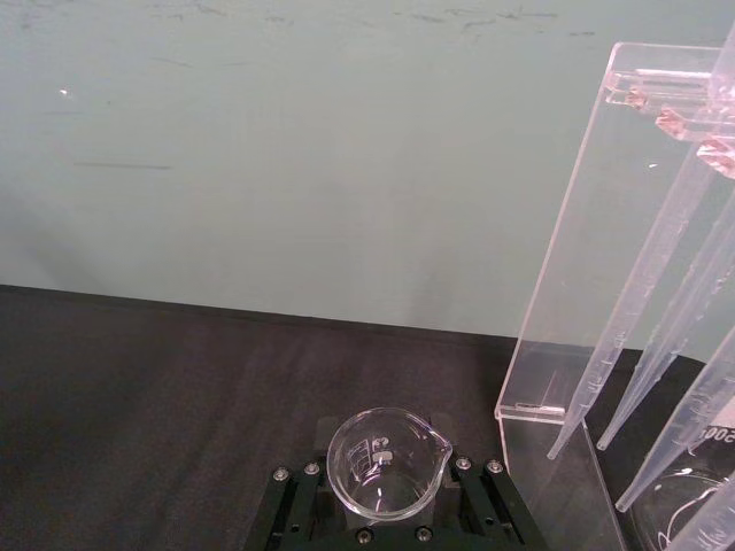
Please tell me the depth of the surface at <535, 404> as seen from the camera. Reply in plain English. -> From where the picture was taken, the surface at <535, 404> is about 9.7 inches away.
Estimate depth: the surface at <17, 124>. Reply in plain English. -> In camera coordinates, the surface at <17, 124> has a depth of 21.7 inches.
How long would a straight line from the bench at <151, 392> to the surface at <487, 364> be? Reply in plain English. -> The straight-line distance between the bench at <151, 392> and the surface at <487, 364> is 7.9 inches.
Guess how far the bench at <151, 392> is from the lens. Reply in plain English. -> The camera sees the bench at <151, 392> at a depth of 10.2 inches.
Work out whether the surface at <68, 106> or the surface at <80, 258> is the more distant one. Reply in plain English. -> In this photo, of the surface at <68, 106> and the surface at <80, 258>, the more distant one is the surface at <80, 258>.
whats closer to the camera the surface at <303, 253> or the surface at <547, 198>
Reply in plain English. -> From the camera's viewpoint, the closer of the surface at <303, 253> and the surface at <547, 198> is the surface at <547, 198>.
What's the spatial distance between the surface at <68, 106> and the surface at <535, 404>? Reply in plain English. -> The Euclidean distance from the surface at <68, 106> to the surface at <535, 404> measures 23.4 inches.
